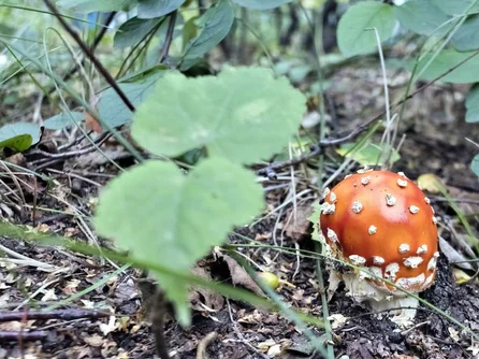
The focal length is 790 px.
(1) Judge whether the clover-like green leaf at [220, 115] lies more than 60 centimetres away from the camera.
Solution: no
(2) Does the camera see the dry stick at [353, 132] from a shorter distance than the fly agaric mushroom at [380, 240]?
Solution: no
(3) how far away is the surface at [236, 154] from the camera in this shot
Solution: 28.5 centimetres
(4) Estimate the distance from the camera to the surface at [71, 269].
Solution: 38.2 centimetres
